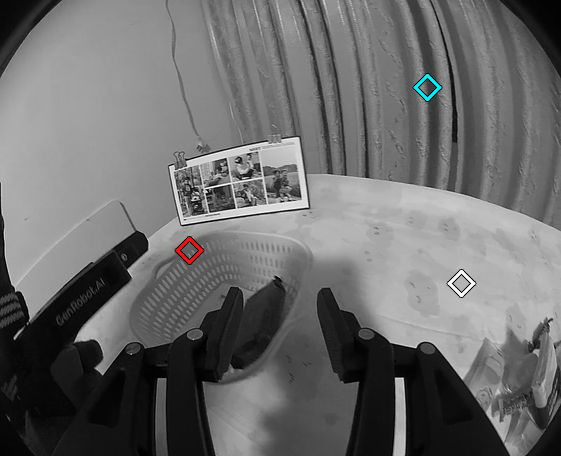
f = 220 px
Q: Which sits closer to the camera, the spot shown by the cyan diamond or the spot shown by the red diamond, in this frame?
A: spot shown by the red diamond
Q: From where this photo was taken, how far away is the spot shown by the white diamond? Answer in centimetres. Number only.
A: 19.8
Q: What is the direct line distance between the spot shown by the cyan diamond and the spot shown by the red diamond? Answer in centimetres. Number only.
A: 84.2
